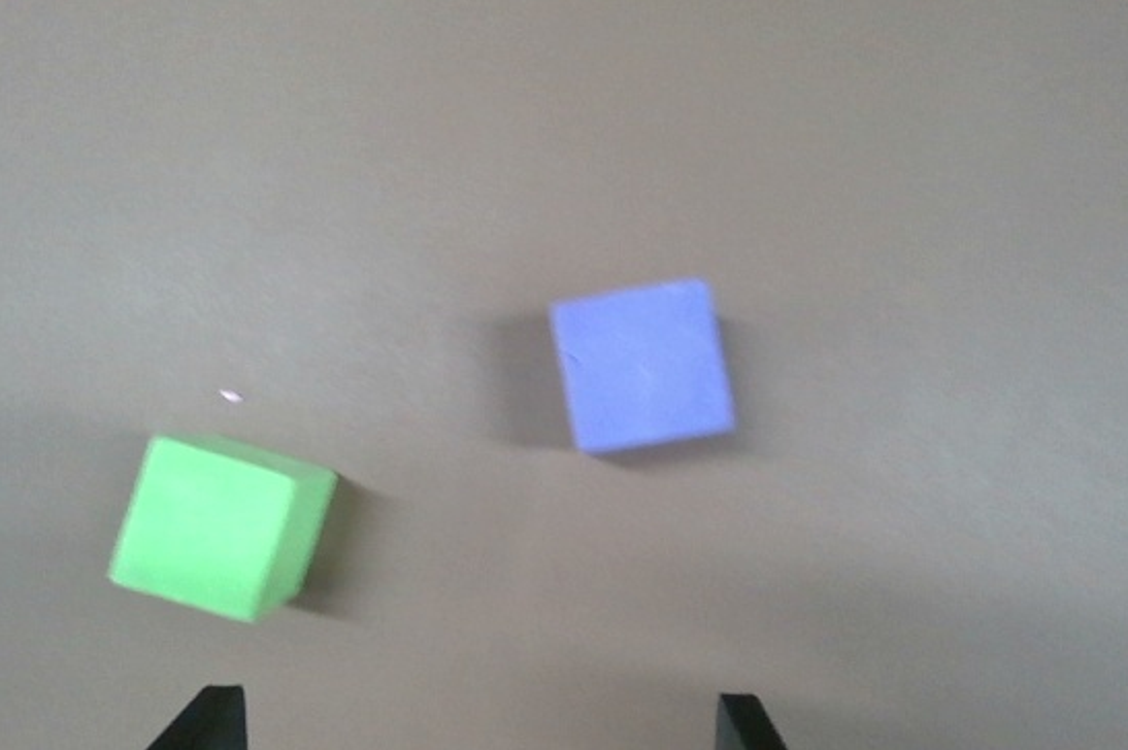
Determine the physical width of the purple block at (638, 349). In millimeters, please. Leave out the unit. 61
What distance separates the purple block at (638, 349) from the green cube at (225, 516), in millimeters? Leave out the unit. 171
